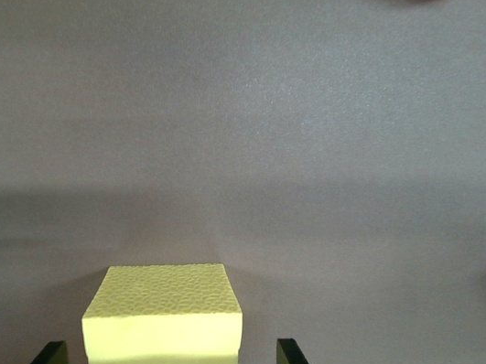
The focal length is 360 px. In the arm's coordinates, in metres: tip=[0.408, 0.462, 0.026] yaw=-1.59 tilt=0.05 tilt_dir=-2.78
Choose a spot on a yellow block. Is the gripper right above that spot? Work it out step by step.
Yellow block: at (164, 358)
Where the gripper would land: (172, 346)
Error right in the picture ≈ -0.001 m
Error up in the picture ≈ 0.013 m (measured parallel to the ground, though from here the point appears below the landing spot)
Picture right, in the arm's axes = (cos(yaw), sin(yaw)) = (cos(-1.59), sin(-1.59)) = (-0.019, -1.000)
Picture up, in the arm's axes = (-sin(yaw), cos(yaw)) = (1.000, -0.019)
Move = error right · picture right + error up · picture up = -0.001 · (-0.019, -1.000) + 0.013 · (1.000, -0.019) = (0.013, 0.001) m
Goal = tip + move = (0.408, 0.462) + (0.013, 0.001) = (0.421, 0.463) m
Distance to move = √(0.013² + 0.001²) = 0.013 m
Lined up (within 0.02 m)? 0.013 < 0.02, so yes
